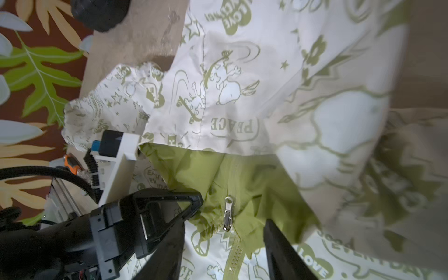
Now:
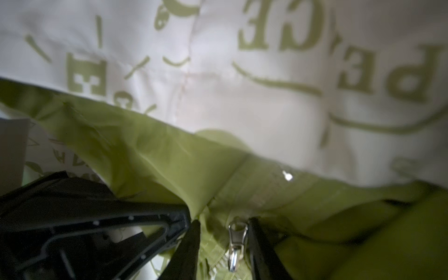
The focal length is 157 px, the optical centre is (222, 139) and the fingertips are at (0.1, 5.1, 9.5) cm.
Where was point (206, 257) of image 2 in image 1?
[214, 223]
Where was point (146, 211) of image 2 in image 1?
[182, 194]
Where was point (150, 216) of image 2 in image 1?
[183, 197]
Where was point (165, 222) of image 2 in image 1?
[190, 201]
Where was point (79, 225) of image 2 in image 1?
[157, 198]
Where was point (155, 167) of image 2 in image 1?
[185, 175]
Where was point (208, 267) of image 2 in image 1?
[213, 228]
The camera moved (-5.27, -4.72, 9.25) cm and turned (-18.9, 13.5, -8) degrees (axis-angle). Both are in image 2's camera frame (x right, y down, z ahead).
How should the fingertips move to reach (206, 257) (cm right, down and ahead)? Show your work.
Same point in image 1: (214, 223)
Lens distortion: small
With the camera's turn undone = (214, 223) rotated by (18.9, -13.5, 8) degrees = (171, 163)
Shift in y = 163 - 257 = -94 px
Pixels from centre = 163 - 139 = 24 px
Depth = (focal length * move down - pixels from centre * move ahead) / shift = (157 * (-4.72) - 24 * 9.25) / (-94) = (-741.04 - 222) / (-94) = -963.04 / (-94) = 10.2 cm
Right of the camera ≈ -1.0 cm
Down from the camera ≈ 7.1 cm
Offset = (right, down, depth) - fingertips = (-1.0, 7.1, 10.2) - (0.1, 5.1, 9.5) = (-1.1, 2.0, 0.7) cm
If I closed now, would that point be between the fingertips? no
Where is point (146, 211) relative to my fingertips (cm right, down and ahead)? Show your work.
Same point in image 1: (182, 194)
Lens distortion: small
With the camera's turn undone = (182, 194) rotated by (18.9, -13.5, 8) degrees = (138, 134)
Shift in y = 134 - 211 = -77 px
Pixels from centre = 134 - 139 = -5 px
Depth = (focal length * move down - pixels from centre * move ahead) / shift = (157 * (-4.72) - (-5) * 9.25) / (-77) = (-741.04 - (-46.25)) / (-77) = -694.79 / (-77) = 9.0 cm
Right of the camera ≈ -4.4 cm
Down from the camera ≈ 3.9 cm
Offset = (right, down, depth) - fingertips = (-4.4, 3.9, 9.0) - (0.1, 5.1, 9.5) = (-4.5, -1.2, -0.5) cm
If I closed now, would that point be between the fingertips? maybe
